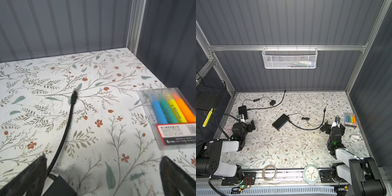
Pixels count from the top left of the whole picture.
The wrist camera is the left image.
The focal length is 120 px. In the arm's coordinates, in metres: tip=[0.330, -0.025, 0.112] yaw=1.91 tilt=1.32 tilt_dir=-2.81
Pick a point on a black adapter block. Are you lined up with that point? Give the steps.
Black adapter block: at (59, 190)
Spot straight below the gripper: (101, 194)
Gap right in the picture: about -0.053 m
Gap up in the picture: about -0.001 m
Picture right, in the arm's axes = (cos(yaw), sin(yaw)) = (cos(1.91), sin(1.91)) = (-0.333, 0.943)
Picture up, in the arm's axes = (-sin(yaw), cos(yaw)) = (-0.943, -0.333)
Move = gap right * picture right + gap up * picture up = -0.053 * (-0.333, 0.943) + (-0.001) * (-0.943, -0.333) = (0.019, -0.050) m
New position = tip + move = (0.330, -0.025) + (0.019, -0.050) = (0.349, -0.075) m
Distance to move = sqrt(0.019^2 + (-0.050)^2) = 0.053 m
Lined up (within 0.02 m)? 0.053 >= 0.02, so no
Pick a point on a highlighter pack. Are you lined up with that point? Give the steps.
Highlighter pack: at (176, 110)
Spot straight below the gripper: (101, 194)
Gap right in the picture: about 0.155 m
Gap up in the picture: about 0.123 m
Picture right, in the arm's axes = (cos(yaw), sin(yaw)) = (cos(1.91), sin(1.91)) = (-0.333, 0.943)
Picture up, in the arm's axes = (-sin(yaw), cos(yaw)) = (-0.943, -0.333)
Move = gap right * picture right + gap up * picture up = 0.155 * (-0.333, 0.943) + 0.123 * (-0.943, -0.333) = (-0.168, 0.105) m
New position = tip + move = (0.330, -0.025) + (-0.168, 0.105) = (0.162, 0.080) m
Distance to move = sqrt((-0.168)^2 + 0.105^2) = 0.198 m
Lined up (within 0.02 m)? 0.198 >= 0.02, so no
